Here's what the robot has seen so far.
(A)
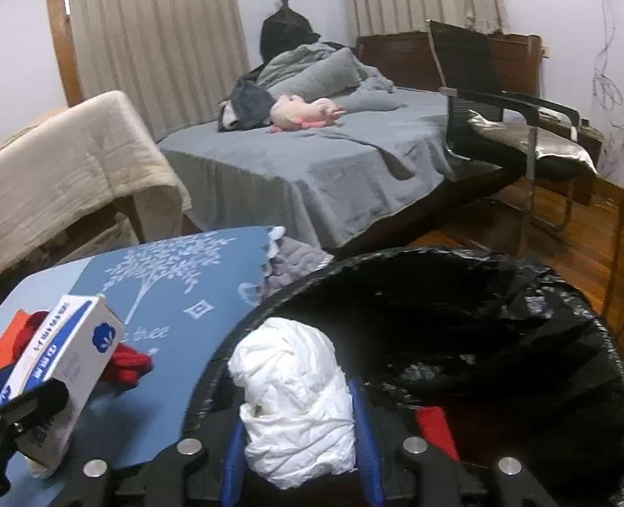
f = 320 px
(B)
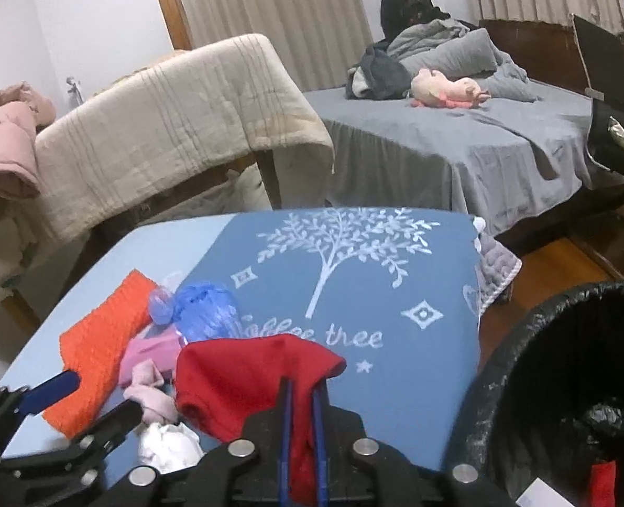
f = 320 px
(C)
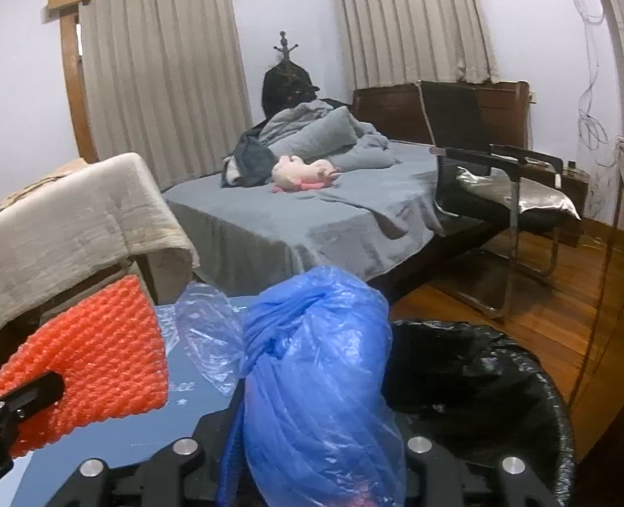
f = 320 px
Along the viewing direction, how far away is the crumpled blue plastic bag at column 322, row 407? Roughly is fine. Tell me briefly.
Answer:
Around 8 cm.
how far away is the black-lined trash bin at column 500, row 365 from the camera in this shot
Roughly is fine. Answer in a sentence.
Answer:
It's about 29 cm away.
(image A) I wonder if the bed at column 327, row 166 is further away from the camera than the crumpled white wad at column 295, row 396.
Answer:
yep
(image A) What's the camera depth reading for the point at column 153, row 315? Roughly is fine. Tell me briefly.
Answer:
Roughly 32 cm from the viewpoint.
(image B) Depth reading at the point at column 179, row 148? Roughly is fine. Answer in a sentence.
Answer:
I'd say 62 cm.
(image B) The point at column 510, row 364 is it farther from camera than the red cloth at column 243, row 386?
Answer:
yep
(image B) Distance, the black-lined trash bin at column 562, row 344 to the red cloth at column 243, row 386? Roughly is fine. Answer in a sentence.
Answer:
That's roughly 24 cm.
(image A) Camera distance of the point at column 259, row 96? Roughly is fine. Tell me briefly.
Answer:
Looks like 162 cm.
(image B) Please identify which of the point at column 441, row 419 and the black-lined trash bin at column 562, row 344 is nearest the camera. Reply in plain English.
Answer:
The point at column 441, row 419, by the look of it.
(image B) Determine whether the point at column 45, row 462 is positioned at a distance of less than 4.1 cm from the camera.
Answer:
nope
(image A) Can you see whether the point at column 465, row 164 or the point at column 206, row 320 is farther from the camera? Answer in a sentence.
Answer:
The point at column 465, row 164 is further.
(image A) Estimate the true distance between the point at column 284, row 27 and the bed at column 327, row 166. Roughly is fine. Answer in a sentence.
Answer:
They're about 255 cm apart.
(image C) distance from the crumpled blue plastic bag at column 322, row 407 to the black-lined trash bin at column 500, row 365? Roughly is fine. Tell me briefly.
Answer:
Close to 29 cm.
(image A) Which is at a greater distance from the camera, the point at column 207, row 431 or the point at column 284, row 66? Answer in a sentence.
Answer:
The more distant is the point at column 284, row 66.
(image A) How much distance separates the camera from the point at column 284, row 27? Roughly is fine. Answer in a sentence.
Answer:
The point at column 284, row 27 sits about 252 cm away.
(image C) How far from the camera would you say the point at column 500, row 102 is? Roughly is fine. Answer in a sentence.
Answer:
The point at column 500, row 102 sits about 194 cm away.
